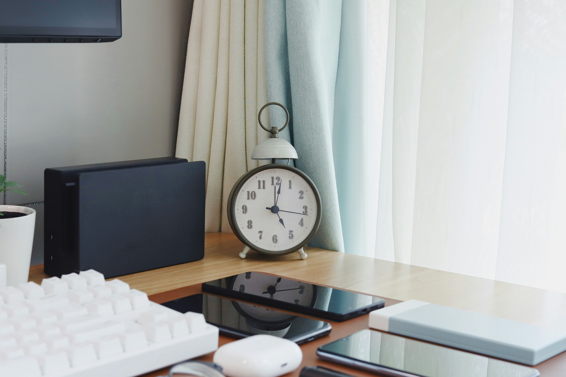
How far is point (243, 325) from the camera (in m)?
0.79
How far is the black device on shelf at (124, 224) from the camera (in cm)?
105.8
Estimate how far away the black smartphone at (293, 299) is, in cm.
90.0
